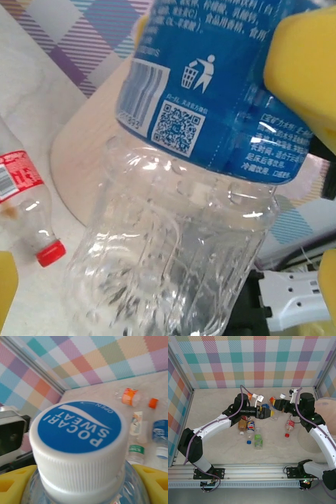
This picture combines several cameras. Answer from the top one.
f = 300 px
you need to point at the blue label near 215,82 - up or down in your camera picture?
The gripper should go up.
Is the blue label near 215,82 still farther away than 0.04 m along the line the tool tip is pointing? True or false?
false
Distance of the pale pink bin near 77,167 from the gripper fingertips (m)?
0.328 m.
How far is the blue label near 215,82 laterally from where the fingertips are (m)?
0.014 m to the right, approximately.
